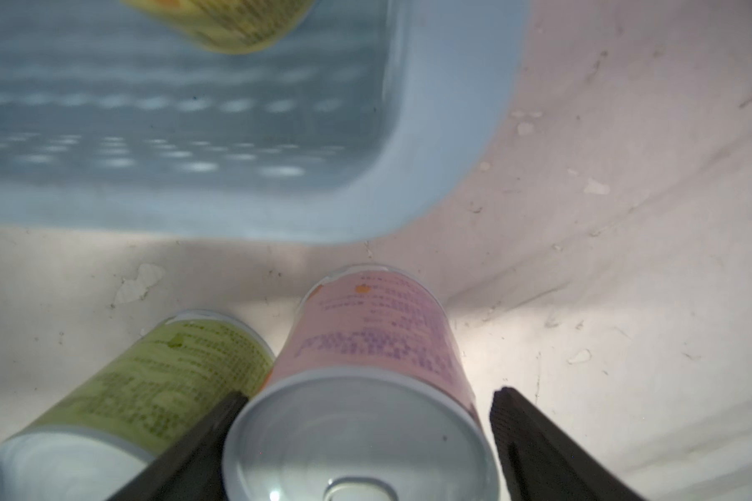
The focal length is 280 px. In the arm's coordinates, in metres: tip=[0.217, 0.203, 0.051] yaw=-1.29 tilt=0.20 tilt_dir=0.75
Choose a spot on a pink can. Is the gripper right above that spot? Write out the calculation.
Pink can: at (361, 421)
Going straight down, the gripper lands at: (370, 405)
Offset right in the picture ≈ 0.000 m
Offset up in the picture ≈ 0.020 m (measured parallel to the ground, though from here the point appears below the landing spot)
Picture right, in the arm's axes = (cos(yaw), sin(yaw)) = (cos(-1.29), sin(-1.29)) = (0.277, -0.961)
Picture up, in the arm's axes = (-sin(yaw), cos(yaw)) = (0.961, 0.277)
Move = offset right × picture right + offset up × picture up = 0.000 × (0.277, -0.961) + 0.020 × (0.961, 0.277) = (0.019, 0.006) m
Target = tip + move = (0.217, 0.203) + (0.019, 0.006) = (0.236, 0.209) m
Length of the move = √(0.019² + 0.006²) = 0.01992 m
Lined up (within 0.02 m)? 0.01992 < 0.02, so yes
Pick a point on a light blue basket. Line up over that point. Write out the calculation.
Light blue basket: at (246, 129)
Going straight down, the gripper lands at: (370, 405)
Offset right in the picture ≈ -0.052 m
Offset up in the picture ≈ 0.085 m
Picture right, in the arm's axes = (cos(yaw), sin(yaw)) = (cos(-1.29), sin(-1.29)) = (0.277, -0.961)
Picture up, in the arm's axes = (-sin(yaw), cos(yaw)) = (0.961, 0.277)
Move = offset right × picture right + offset up × picture up = -0.052 × (0.277, -0.961) + 0.085 × (0.961, 0.277) = (0.067, 0.074) m
Target = tip + move = (0.217, 0.203) + (0.067, 0.074) = (0.284, 0.277) m
Length of the move = √(0.067² + 0.074²) = 0.100 m
Already lined up (within 0.02 m)? 0.100 ≥ 0.02, so no
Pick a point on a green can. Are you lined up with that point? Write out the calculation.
Green can: at (87, 446)
Going straight down, the gripper lands at: (370, 405)
Offset right in the picture ≈ -0.077 m
Offset up in the picture ≈ 0.003 m
Picture right, in the arm's axes = (cos(yaw), sin(yaw)) = (cos(-1.29), sin(-1.29)) = (0.277, -0.961)
Picture up, in the arm's axes = (-sin(yaw), cos(yaw)) = (0.961, 0.277)
Move = offset right × picture right + offset up × picture up = -0.077 × (0.277, -0.961) + 0.003 × (0.961, 0.277) = (-0.018, 0.075) m
Target = tip + move = (0.217, 0.203) + (-0.018, 0.075) = (0.199, 0.278) m
Length of the move = √((-0.018)² + 0.075²) = 0.077 m
Lined up (within 0.02 m)? 0.077 ≥ 0.02, so no
